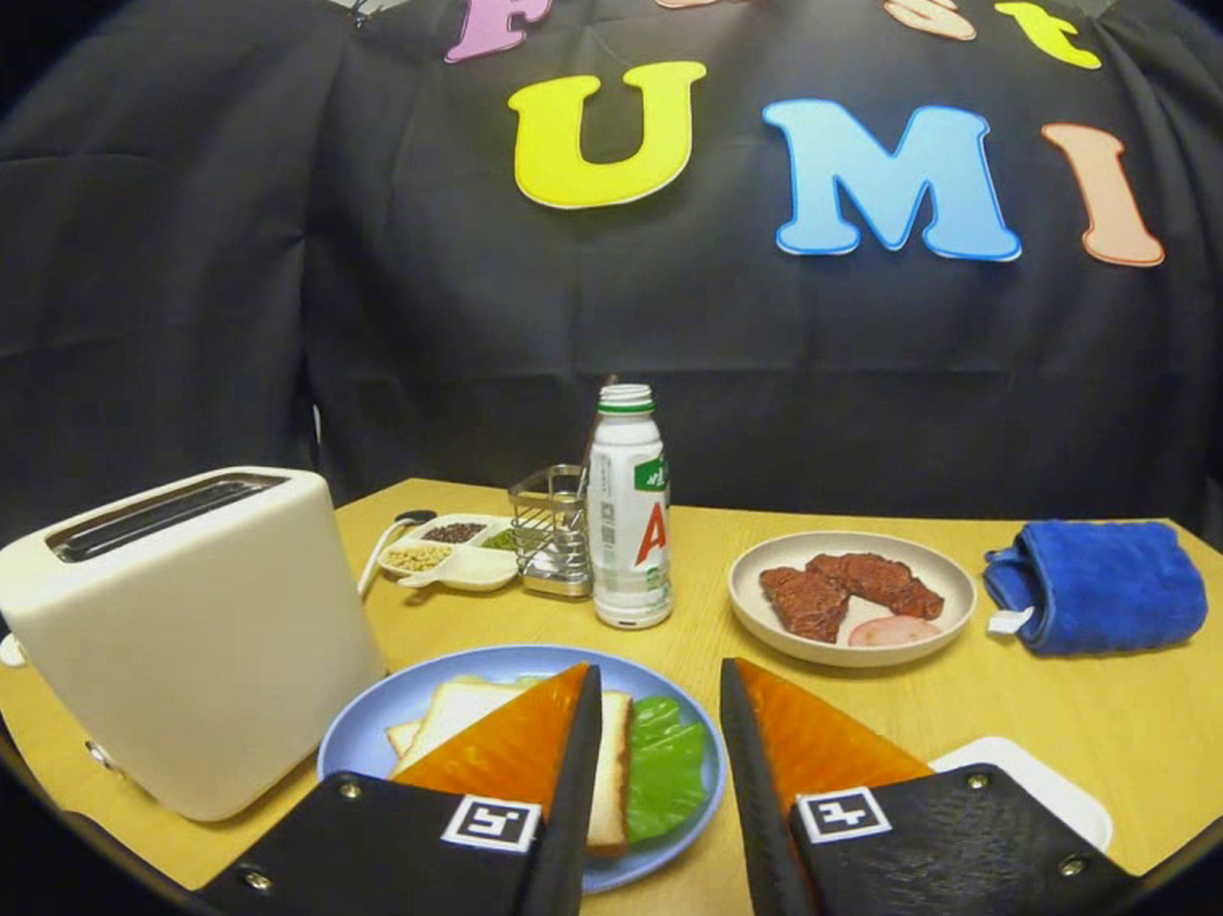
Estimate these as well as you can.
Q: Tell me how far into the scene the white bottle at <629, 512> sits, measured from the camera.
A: 14.8 inches
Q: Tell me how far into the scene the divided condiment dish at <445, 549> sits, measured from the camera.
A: 19.9 inches
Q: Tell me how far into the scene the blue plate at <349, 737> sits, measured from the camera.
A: 8.1 inches
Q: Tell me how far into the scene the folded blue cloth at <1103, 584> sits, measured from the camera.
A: 11.2 inches
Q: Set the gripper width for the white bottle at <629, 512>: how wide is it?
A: 2.3 inches
